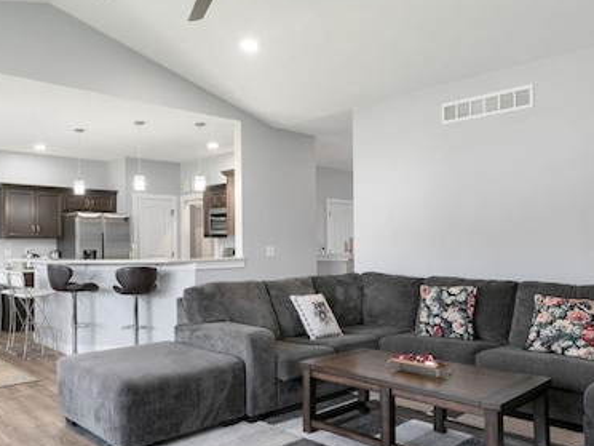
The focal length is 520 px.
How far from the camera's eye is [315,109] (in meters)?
5.91

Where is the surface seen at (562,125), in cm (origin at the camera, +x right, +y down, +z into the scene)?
(203, -74, 442)

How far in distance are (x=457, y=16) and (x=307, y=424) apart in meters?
3.13

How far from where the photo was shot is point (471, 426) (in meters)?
3.22

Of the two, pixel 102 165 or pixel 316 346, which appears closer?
pixel 316 346

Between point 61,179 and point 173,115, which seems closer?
point 173,115

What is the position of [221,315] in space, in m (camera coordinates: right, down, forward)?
(-0.58, 0.70, 3.88)

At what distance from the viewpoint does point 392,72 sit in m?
5.01

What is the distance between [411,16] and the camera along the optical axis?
4246mm

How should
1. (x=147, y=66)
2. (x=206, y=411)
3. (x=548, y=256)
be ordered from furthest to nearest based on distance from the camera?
1. (x=147, y=66)
2. (x=548, y=256)
3. (x=206, y=411)

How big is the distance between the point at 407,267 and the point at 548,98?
6.10ft

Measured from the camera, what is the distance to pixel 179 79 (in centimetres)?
567

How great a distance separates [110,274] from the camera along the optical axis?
532 centimetres

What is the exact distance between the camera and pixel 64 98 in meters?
5.07

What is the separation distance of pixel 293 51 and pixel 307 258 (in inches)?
113

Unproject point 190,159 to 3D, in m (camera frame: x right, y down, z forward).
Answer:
(-1.81, -1.07, 8.71)

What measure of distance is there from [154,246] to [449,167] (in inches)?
208

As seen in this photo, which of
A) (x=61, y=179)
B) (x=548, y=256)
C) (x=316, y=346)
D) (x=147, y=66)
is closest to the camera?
(x=316, y=346)

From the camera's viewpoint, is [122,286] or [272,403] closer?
[272,403]

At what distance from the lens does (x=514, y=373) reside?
3.13m

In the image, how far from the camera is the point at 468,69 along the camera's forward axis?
480 centimetres

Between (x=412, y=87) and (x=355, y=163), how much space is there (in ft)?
3.22

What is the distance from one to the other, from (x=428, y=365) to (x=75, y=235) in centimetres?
632
